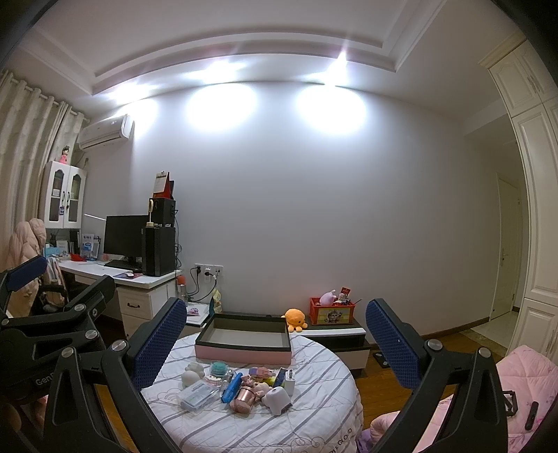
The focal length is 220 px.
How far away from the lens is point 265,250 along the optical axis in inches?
67.37

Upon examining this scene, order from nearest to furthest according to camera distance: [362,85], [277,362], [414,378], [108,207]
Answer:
[414,378]
[277,362]
[362,85]
[108,207]

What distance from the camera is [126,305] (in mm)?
1180

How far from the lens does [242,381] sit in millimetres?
425

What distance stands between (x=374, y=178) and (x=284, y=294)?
4.156ft

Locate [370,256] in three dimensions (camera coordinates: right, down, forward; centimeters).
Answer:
(81.7, 15.5, 171.4)

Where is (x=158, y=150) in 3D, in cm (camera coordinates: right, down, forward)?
(-109.9, -83.5, 170.3)

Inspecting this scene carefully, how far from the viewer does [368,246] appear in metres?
1.712

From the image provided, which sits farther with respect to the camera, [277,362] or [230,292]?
[230,292]

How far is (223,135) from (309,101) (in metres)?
0.854

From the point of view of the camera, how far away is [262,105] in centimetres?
168.9

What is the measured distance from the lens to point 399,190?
67.05 inches

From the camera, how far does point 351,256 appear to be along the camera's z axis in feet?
5.621

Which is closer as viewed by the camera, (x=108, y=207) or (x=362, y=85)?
(x=362, y=85)

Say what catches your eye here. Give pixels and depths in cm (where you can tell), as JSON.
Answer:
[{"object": "empty pink box", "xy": [243, 343]}, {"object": "teal round tin", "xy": [219, 368], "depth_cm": 45.1}, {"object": "red crate", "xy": [332, 311], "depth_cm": 150.5}, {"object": "clear plastic case", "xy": [197, 398]}, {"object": "monitor", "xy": [126, 240], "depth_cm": 154.3}, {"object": "orange plush octopus", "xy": [295, 319], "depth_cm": 142.0}]

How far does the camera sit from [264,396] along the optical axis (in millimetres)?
382

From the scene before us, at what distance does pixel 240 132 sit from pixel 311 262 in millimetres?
1261

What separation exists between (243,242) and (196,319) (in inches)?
27.73
